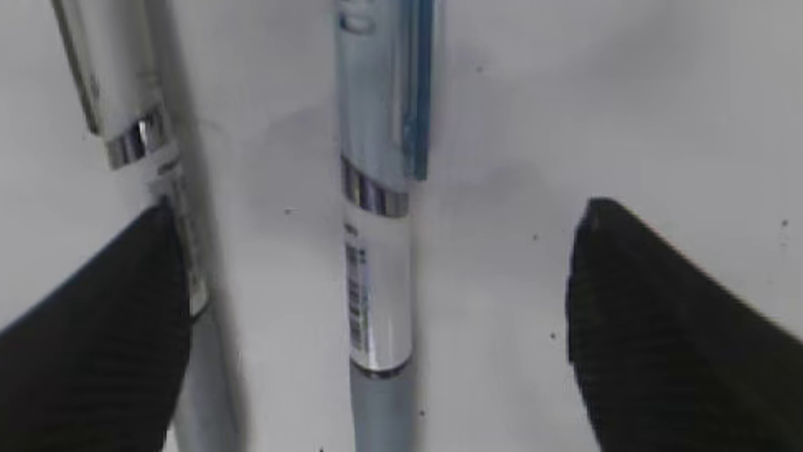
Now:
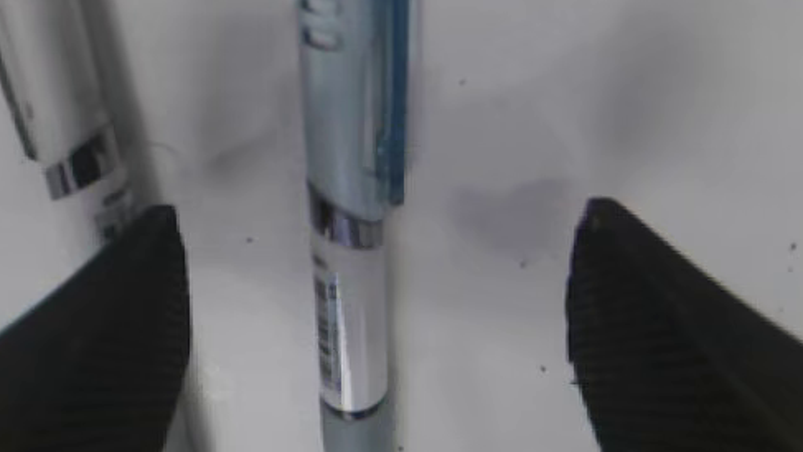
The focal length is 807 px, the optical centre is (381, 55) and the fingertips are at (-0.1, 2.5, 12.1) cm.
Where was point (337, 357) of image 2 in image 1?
[365, 318]
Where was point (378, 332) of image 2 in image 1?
[403, 296]
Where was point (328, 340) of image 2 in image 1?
[358, 302]
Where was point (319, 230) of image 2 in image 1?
[350, 199]
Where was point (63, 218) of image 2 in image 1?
[121, 186]
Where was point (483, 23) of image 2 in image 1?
[500, 15]
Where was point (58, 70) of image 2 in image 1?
[122, 51]
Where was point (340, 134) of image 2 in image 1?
[371, 110]
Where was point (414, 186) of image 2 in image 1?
[437, 162]
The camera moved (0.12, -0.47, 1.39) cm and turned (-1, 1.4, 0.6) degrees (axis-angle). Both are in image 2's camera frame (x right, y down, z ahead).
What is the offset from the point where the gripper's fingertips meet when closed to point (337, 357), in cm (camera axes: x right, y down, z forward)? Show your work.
In image 1: (365, 318)
Lens distortion: small
With the camera's turn undone = (365, 318) rotated by (1, -1.4, -0.6) degrees = (348, 303)
Parallax in y = 303 - 357 = -54 px
Pixels from centre = 303 - 55 = 248 px
Depth = (focal length * move down - pixels from centre * move ahead) / parallax = (807 * (-0.47) - 248 * 1.39) / (-54) = (-379.29 - 344.72) / (-54) = -724.01 / (-54) = 13.4 cm
Right of the camera = (x - centre x) * depth / focal length = (337 - 381) * 13.4 / 807 = -0.7 cm
Down from the camera = (y - centre y) * depth / focal length = (357 - 55) * 13.4 / 807 = 5.0 cm
From the fingertips = (right, down, depth) - fingertips = (-0.7, 5.0, 13.4) - (-0.1, 2.5, 12.1) = (-0.6, 2.5, 1.3) cm
Between the fingers? no
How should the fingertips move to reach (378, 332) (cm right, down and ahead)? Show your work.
In image 1: (403, 296)
Lens distortion: small
With the camera's turn undone = (403, 296) rotated by (1, -1.4, -0.6) degrees = (386, 281)
Parallax in y = 281 - 332 = -51 px
Pixels from centre = 281 - 55 = 226 px
Depth = (focal length * move down - pixels from centre * move ahead) / parallax = (807 * (-0.47) - 226 * 1.39) / (-51) = (-379.29 - 314.14) / (-51) = -693.43 / (-51) = 13.6 cm
Right of the camera = (x - centre x) * depth / focal length = (378 - 381) * 13.6 / 807 = -0.1 cm
Down from the camera = (y - centre y) * depth / focal length = (332 - 55) * 13.6 / 807 = 4.7 cm
From the fingertips = (right, down, depth) - fingertips = (-0.1, 4.7, 13.6) - (-0.1, 2.5, 12.1) = (0.0, 2.2, 1.5) cm
Between the fingers? no
